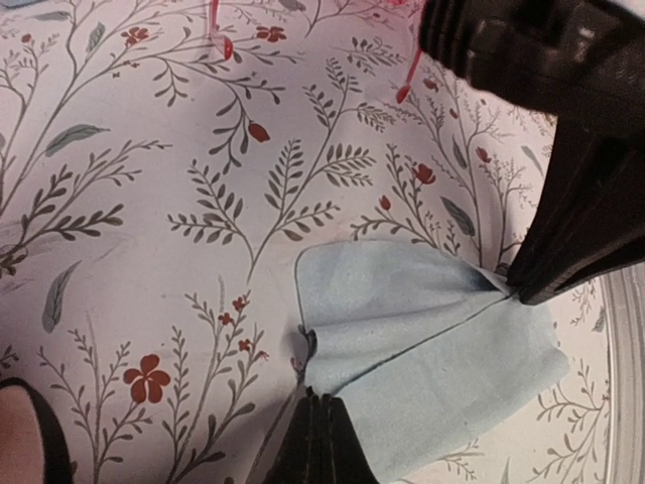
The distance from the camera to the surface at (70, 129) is 109 mm.
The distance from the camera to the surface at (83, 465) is 68 mm.
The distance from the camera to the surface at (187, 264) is 105 mm.
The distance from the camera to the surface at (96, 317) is 88 mm.
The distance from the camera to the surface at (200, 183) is 118 mm.
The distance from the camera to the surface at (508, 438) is 113 mm.
